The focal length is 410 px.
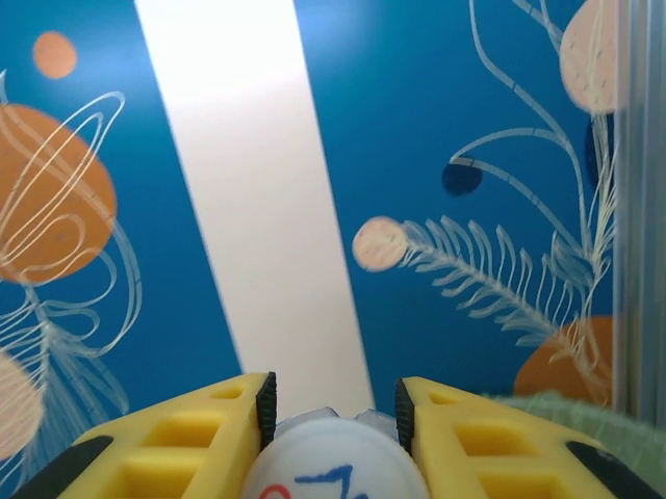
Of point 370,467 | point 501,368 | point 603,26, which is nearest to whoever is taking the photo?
point 370,467

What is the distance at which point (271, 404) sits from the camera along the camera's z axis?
0.291 ft

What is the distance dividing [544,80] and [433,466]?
0.365 metres

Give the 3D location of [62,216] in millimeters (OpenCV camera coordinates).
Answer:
(-242, -30, 366)

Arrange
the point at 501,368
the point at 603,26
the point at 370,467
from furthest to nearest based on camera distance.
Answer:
the point at 501,368
the point at 603,26
the point at 370,467

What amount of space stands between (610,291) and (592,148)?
14.3 centimetres

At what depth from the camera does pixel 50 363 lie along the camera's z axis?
40.9 cm

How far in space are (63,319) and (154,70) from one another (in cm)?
25.3

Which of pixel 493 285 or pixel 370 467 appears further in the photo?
pixel 493 285

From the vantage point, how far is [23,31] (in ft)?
1.059

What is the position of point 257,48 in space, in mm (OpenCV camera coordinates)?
(-59, -163, 329)

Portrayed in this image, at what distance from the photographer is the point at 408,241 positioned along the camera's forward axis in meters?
0.376

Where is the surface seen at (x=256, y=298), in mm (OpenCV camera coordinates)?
(-71, 47, 391)

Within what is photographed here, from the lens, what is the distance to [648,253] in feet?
1.175

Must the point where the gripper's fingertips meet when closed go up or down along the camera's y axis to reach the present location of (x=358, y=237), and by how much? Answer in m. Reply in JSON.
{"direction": "up", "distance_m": 0.045}

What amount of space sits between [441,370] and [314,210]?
20.9cm

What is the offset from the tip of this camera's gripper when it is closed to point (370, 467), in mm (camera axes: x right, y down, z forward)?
(5, 2, -27)

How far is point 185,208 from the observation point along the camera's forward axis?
1.196ft

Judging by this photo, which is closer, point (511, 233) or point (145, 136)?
point (145, 136)

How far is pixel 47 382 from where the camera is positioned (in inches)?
16.34

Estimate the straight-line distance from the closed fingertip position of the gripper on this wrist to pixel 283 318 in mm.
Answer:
309

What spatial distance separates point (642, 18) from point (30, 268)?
0.563 meters

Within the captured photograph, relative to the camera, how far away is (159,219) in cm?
36.8

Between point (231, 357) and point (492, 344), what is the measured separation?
0.860ft

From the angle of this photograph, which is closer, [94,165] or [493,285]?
[94,165]

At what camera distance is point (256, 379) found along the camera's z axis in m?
0.086

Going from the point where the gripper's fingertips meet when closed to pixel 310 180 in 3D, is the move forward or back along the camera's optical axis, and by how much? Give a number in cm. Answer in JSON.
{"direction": "forward", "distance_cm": 26.5}
